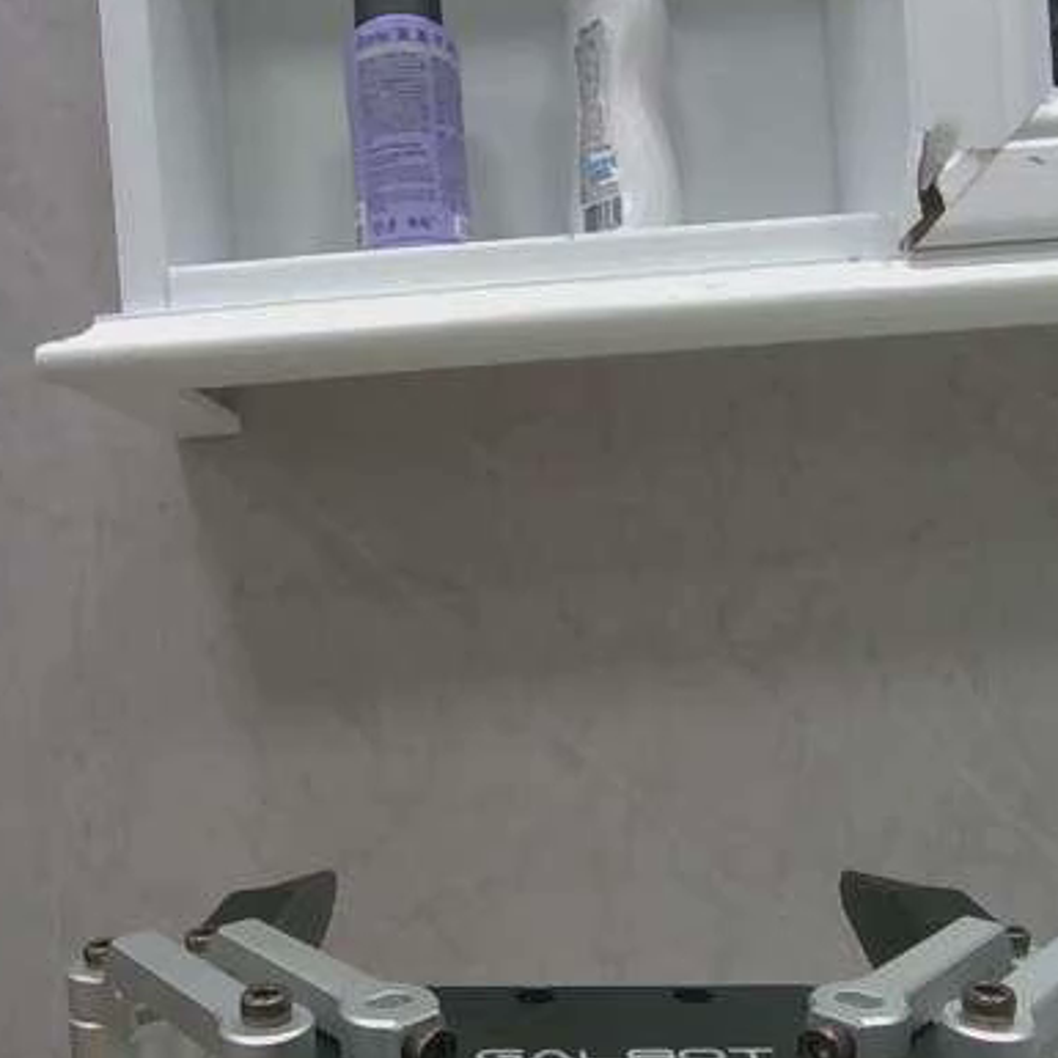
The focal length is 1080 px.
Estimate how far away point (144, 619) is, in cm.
49.1
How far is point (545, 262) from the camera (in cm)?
37.7
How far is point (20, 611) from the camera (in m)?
0.493
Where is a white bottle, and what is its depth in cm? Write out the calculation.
Location: (619, 23)
Edge pixels: (579, 101), (664, 100)
Apparent size = √((664 − 579)² + (101 − 100)²) = 85 px
True size ≈ 3.4 cm
Distance from the camera = focal length × true size ÷ apparent size = 1080 × 3.4 ÷ 85 = 43.2 cm
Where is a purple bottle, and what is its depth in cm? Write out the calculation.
Location: (405, 92)
Edge pixels: (349, 110), (459, 103)
Apparent size = √((459 − 349)² + (110 − 103)²) = 110 px
True size ≈ 4.2 cm
Distance from the camera = focal length × true size ÷ apparent size = 1080 × 4.2 ÷ 110 = 41.2 cm
